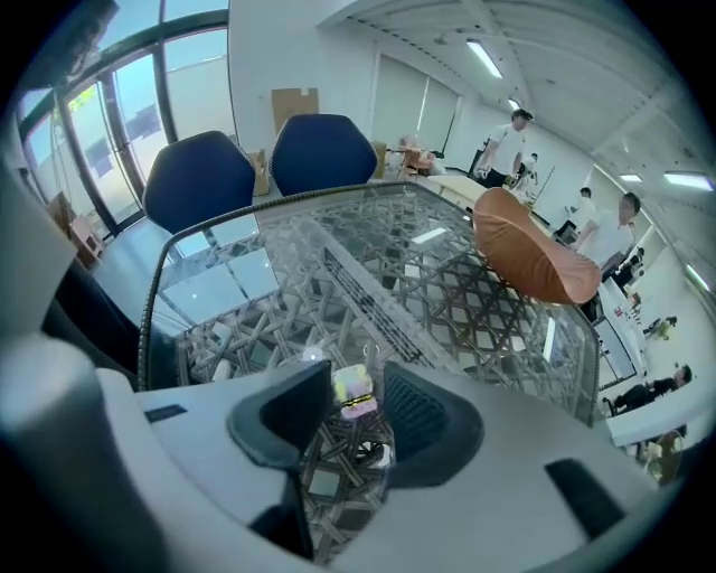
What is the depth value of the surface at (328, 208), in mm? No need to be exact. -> 312 mm
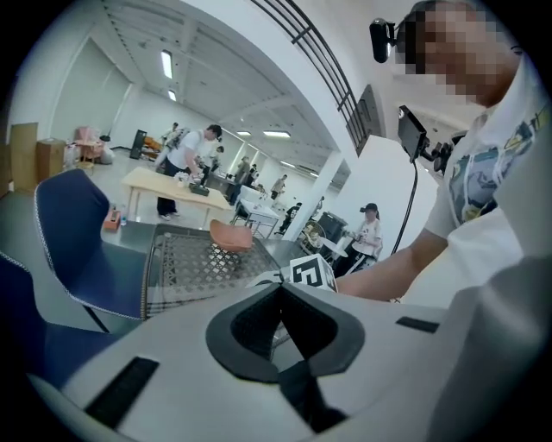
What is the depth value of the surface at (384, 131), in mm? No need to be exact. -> 3458 mm
